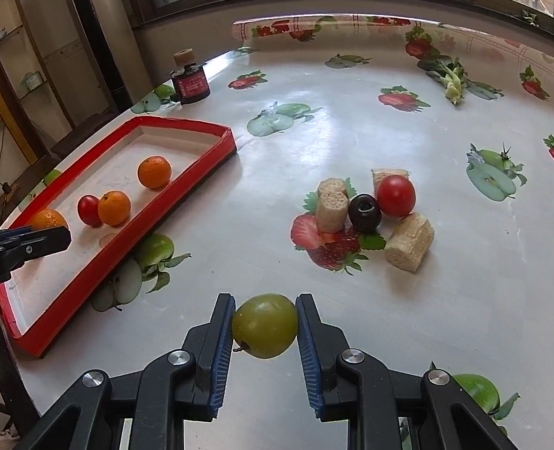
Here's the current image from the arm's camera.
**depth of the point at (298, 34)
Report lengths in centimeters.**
52.5 cm

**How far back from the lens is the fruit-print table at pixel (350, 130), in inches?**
12.4 in

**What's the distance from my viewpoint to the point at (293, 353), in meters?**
0.165 m

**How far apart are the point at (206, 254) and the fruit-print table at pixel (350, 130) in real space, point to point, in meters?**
0.213 m

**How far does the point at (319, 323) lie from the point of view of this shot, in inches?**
3.7 in

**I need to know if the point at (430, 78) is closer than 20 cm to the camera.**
No

